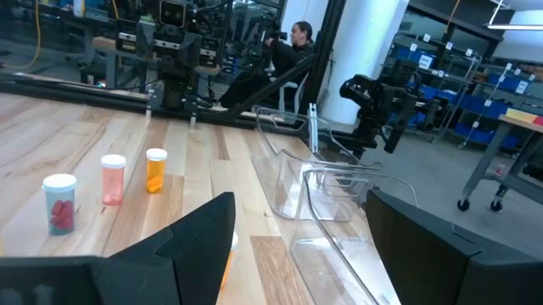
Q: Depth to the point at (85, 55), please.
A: That's 2998 mm.
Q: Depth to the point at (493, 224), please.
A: That's 2283 mm.
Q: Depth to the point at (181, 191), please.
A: That's 420 mm.
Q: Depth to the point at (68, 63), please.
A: That's 3221 mm.
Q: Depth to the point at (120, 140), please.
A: That's 526 mm.
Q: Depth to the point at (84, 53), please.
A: That's 3043 mm.
